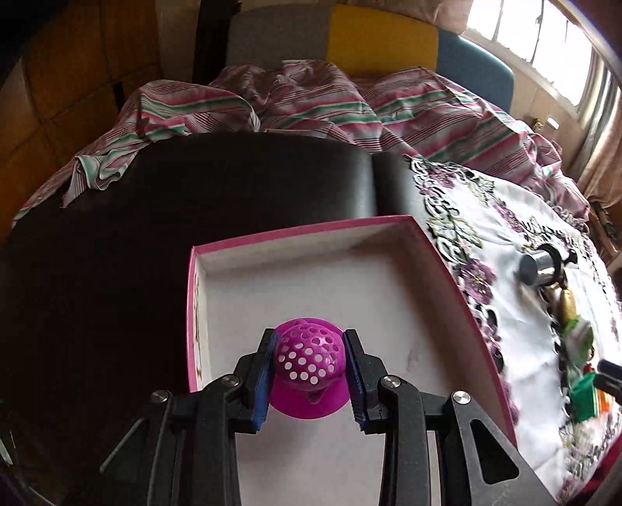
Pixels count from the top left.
What's the depth of point (362, 310) in this frame (centimetres)? Reply in plain English.
Answer: From the lens, point (362, 310) is about 17.5 centimetres away.
Who's farther from the camera here, point (356, 175) or point (196, 210)? Reply in plain English.
Answer: Comparing point (196, 210) and point (356, 175), the more distant object is point (356, 175).
Point (305, 430) is how far from the camera (centimetres)? Reply in plain English.
Answer: Point (305, 430) is at a depth of 12.6 centimetres.
Find the distance between point (356, 396) and point (196, 210). Measure in centimetres. Reply in plain English.
Answer: The distance separating point (356, 396) and point (196, 210) is roughly 24.6 centimetres.
Can you tell how far point (356, 396) is from the camera (centimetres)? Reply in plain English.
Answer: From where the picture was taken, point (356, 396) is about 7.3 centimetres away.
depth of point (217, 313)
Measure in centimetres. Reply in plain English.
Answer: Judging by eye, point (217, 313) is 16.9 centimetres from the camera.
please estimate depth for point (195, 290)
Measure in centimetres. Reply in plain English.
Answer: The z-distance from the camera to point (195, 290) is 15.6 centimetres.
